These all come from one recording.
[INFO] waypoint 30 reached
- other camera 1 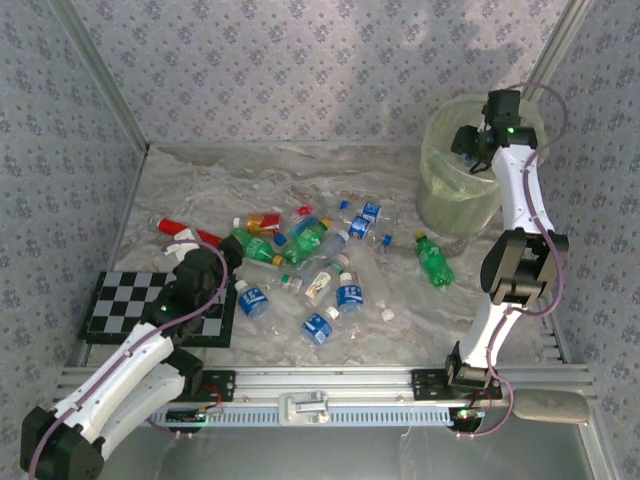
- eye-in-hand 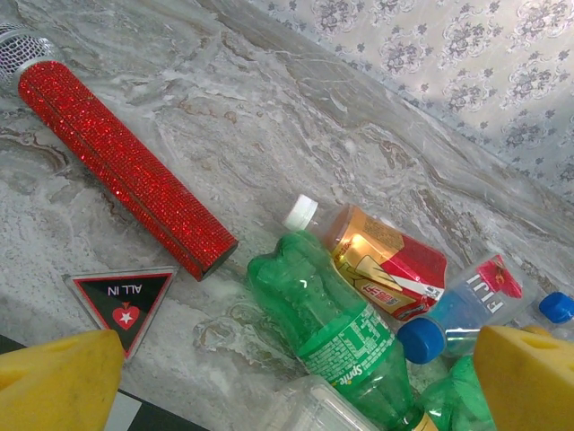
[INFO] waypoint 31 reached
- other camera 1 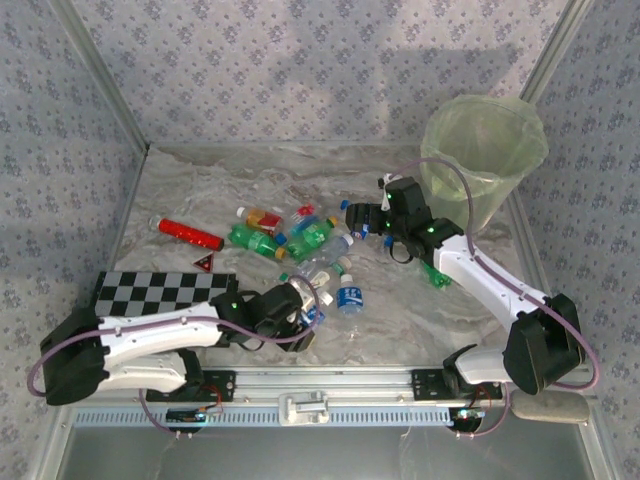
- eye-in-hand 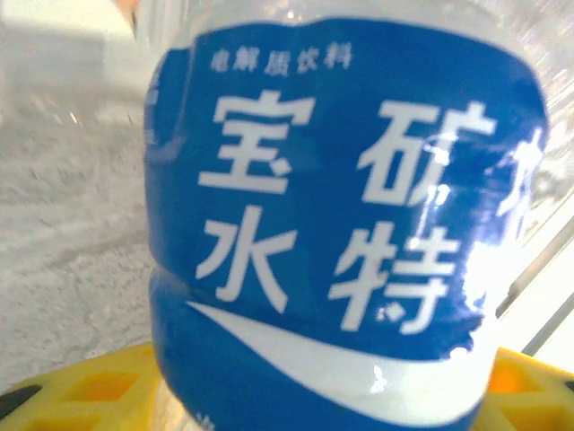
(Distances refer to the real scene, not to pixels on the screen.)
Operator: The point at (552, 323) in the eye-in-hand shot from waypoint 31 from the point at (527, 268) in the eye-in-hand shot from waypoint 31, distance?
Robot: About 0.031 metres apart.
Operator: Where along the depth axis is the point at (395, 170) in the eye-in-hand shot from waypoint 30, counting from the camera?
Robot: Close to 0.419 metres.
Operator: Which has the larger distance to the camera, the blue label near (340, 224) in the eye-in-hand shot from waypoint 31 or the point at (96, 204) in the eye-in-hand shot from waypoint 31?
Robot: The point at (96, 204) in the eye-in-hand shot from waypoint 31 sits farther back.
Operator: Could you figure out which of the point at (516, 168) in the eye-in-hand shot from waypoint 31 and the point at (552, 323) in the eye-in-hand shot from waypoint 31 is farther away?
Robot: Farther: the point at (552, 323) in the eye-in-hand shot from waypoint 31
